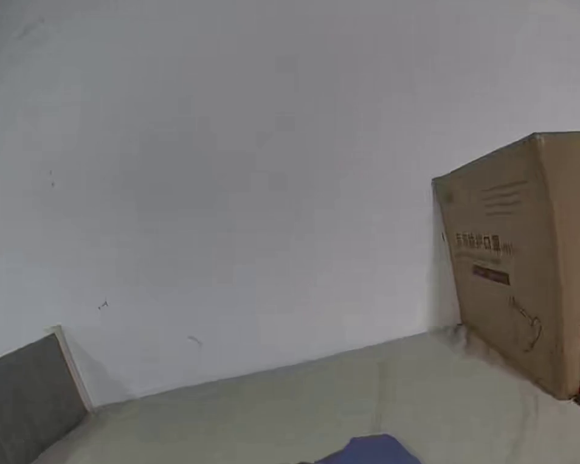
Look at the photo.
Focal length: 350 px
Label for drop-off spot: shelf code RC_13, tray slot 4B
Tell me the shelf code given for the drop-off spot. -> RC_13
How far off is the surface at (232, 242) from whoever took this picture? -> The depth of the surface at (232, 242) is 1144 millimeters.
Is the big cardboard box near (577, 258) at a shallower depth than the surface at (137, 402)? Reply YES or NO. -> YES
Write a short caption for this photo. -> Printed carton against a plain wall
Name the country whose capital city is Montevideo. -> Montevideo is the capital of Uruguay.
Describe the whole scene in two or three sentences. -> A pale, mostly bare wall with a few small marks rises behind a light greenish-grey surface. A cardboard box with printed writing stands on the right, and a dark grey panel with a pale edge is at the lower left. Part of a blue object shows at the bottom.
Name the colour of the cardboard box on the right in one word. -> Brown
